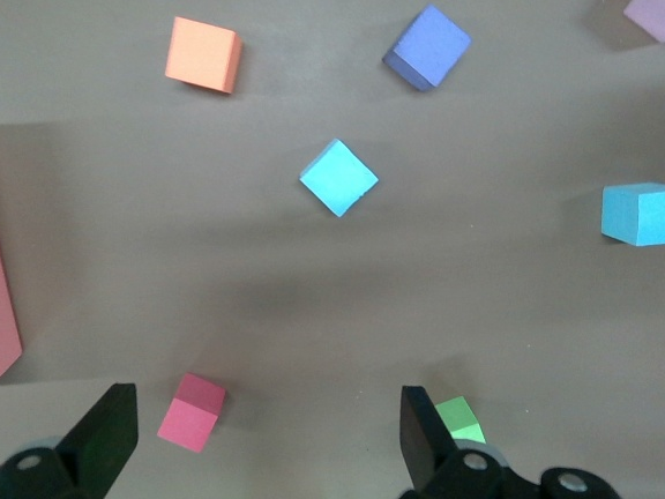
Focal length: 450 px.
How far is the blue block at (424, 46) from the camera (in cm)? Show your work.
Physical size ≈ 5.9 cm
Endpoints: (405, 31), (450, 67)
Size in pixels = √((450 - 405)² + (67 - 31)²) = 58 px
Distance from the camera = focal length × physical size / size in pixels = 450 × 5.9 / 58 = 45.8 cm
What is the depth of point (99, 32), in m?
0.502
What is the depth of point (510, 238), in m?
0.558
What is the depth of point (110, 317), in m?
0.578
